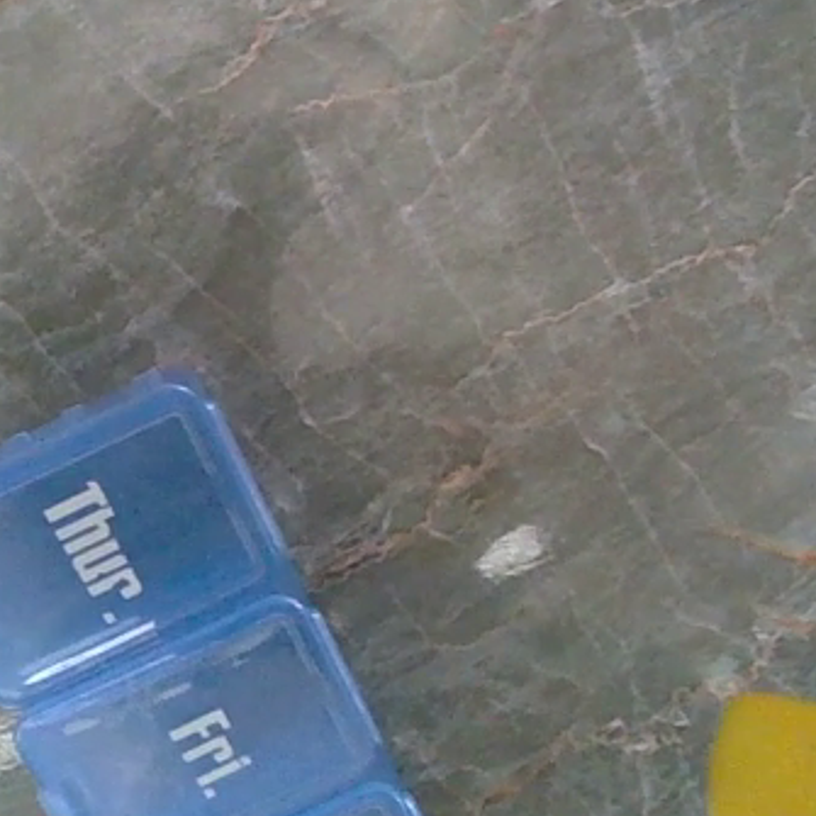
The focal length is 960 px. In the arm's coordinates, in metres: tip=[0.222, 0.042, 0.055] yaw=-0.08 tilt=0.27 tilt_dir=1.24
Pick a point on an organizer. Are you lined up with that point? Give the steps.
Organizer: at (103, 566)
Going straight down, the gripper lands at: (289, 636)
Error right in the image ≈ -0.022 m
Error up in the image ≈ 0.010 m
Image right, in the arm's axes = (cos(yaw), sin(yaw)) = (cos(-0.08), sin(-0.08)) = (0.997, -0.080)
Image up, in the arm's axes = (-sin(yaw), cos(yaw)) = (0.080, 0.997)
Move = error right * image right + error up * image up = -0.022 * (0.997, -0.080) + 0.010 * (0.080, 0.997) = (-0.021, 0.012) m
Target = tip + move = (0.222, 0.042) + (-0.021, 0.012) = (0.201, 0.054) m
Distance to move = sqrt((-0.021)^2 + 0.012^2) = 0.024 m
Lined up (within 0.02 m)? 0.024 >= 0.02, so no
